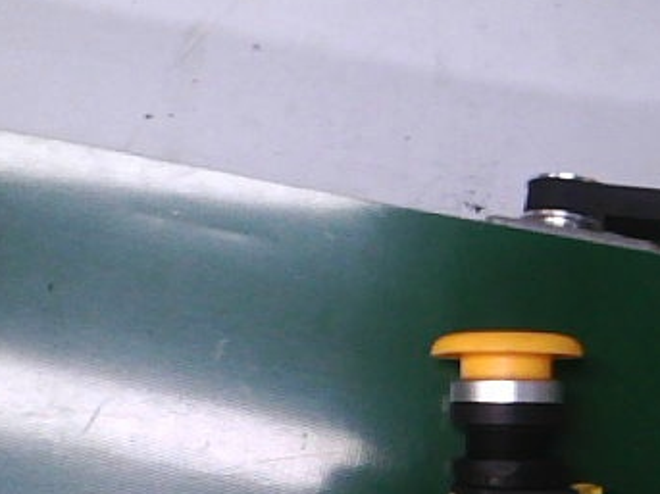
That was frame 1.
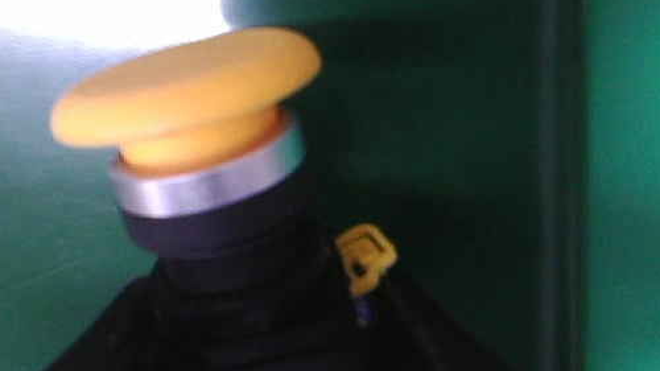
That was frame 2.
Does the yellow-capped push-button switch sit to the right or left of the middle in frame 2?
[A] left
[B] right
A
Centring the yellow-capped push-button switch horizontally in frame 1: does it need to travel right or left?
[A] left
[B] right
A
